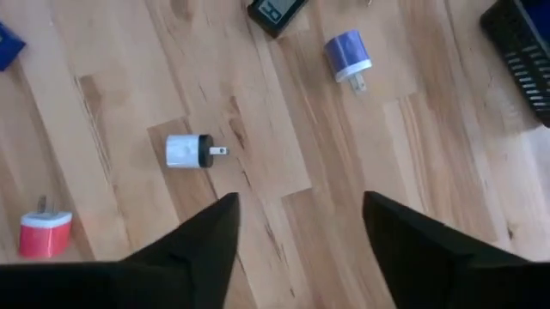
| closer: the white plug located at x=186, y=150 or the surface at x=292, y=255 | The white plug located at x=186, y=150. |
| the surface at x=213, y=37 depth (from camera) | 0.26 meters. |
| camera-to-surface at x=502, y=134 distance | 0.28 meters. |
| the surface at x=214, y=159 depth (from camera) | 0.27 meters. |
